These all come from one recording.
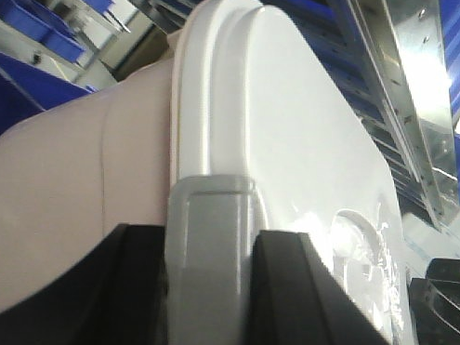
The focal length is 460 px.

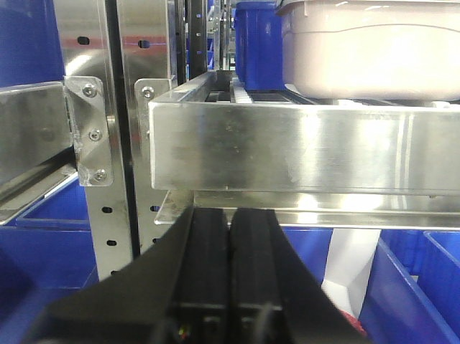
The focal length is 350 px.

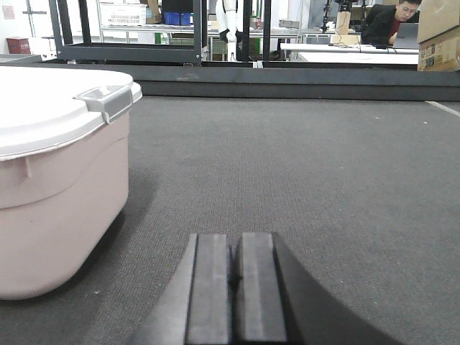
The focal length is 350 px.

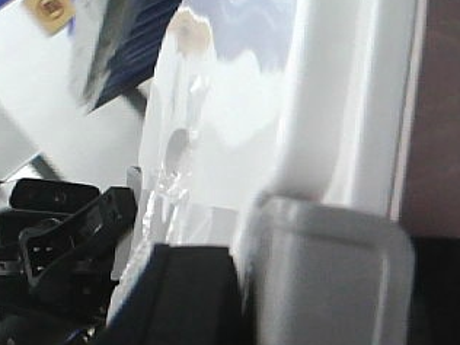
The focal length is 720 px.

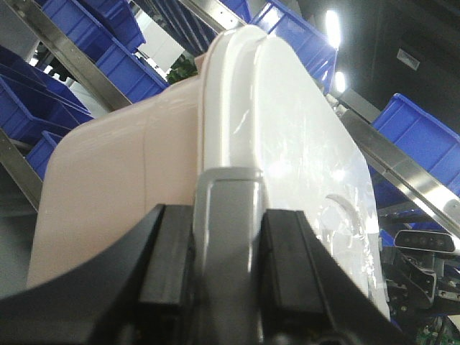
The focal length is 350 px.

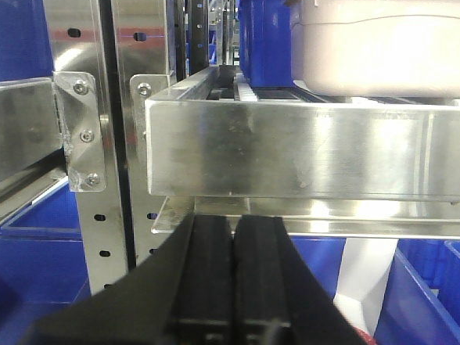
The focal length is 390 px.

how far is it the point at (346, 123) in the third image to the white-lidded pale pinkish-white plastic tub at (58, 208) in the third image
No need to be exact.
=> 0.62 m
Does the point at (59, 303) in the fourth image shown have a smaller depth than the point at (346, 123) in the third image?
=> yep
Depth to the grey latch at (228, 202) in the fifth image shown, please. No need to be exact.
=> 0.11 m
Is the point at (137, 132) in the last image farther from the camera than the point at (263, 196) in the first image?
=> yep
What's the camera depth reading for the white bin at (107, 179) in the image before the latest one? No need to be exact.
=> 0.17 m
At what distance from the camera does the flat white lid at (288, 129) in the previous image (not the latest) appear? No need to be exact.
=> 0.17 m
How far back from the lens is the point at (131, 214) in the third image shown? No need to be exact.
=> 0.42 m
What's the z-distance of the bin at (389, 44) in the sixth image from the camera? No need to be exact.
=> 0.50 m
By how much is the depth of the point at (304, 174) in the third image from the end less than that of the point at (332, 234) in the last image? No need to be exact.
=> 0.18 m
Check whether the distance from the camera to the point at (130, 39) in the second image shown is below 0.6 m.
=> yep
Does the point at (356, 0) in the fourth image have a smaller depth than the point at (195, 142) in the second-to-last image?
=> yep
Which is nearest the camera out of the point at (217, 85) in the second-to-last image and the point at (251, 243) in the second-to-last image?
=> the point at (251, 243) in the second-to-last image
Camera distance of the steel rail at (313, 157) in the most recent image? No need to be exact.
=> 0.27 m
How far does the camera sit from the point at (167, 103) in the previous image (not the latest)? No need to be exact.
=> 0.16 m
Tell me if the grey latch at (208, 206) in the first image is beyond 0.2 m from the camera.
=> nope
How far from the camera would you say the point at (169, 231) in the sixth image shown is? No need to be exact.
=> 0.26 m
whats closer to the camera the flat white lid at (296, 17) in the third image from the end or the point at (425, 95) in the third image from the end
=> the flat white lid at (296, 17) in the third image from the end
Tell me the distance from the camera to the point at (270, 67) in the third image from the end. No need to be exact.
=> 0.11 m
